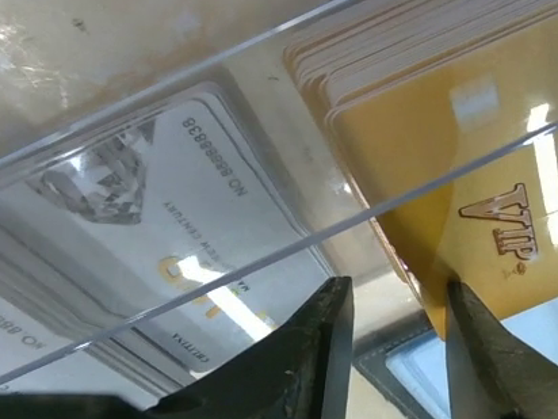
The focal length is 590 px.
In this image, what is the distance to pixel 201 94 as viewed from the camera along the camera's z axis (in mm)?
131

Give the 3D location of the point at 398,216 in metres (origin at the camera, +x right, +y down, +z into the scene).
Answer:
(0.025, 0.001, 0.121)

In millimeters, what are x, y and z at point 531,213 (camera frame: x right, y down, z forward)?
(57, 1, 125)

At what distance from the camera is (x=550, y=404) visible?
6.9cm

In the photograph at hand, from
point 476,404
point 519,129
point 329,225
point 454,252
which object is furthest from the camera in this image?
point 329,225

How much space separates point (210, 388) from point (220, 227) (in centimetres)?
7.5

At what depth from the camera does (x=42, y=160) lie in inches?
5.34

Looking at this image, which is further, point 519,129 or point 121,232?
point 121,232

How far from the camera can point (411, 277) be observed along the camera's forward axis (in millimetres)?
136

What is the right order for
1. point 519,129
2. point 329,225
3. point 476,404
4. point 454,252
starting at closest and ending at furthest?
point 476,404 → point 519,129 → point 454,252 → point 329,225

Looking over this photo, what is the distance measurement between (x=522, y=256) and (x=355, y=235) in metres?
0.05

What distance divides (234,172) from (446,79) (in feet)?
0.20

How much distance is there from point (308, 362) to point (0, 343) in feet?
0.27

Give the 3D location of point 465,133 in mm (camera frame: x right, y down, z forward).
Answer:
(35, -15, 108)

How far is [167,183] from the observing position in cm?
14.3

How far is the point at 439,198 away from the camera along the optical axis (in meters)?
0.12

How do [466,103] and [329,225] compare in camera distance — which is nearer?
[466,103]

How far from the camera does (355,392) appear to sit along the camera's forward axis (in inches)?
9.26

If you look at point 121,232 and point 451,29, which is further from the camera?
point 121,232

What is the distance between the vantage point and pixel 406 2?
0.381 ft

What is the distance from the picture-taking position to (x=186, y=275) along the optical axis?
0.16 metres

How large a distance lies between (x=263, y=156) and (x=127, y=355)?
7.3cm

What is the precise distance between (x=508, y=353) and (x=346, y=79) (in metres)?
0.06
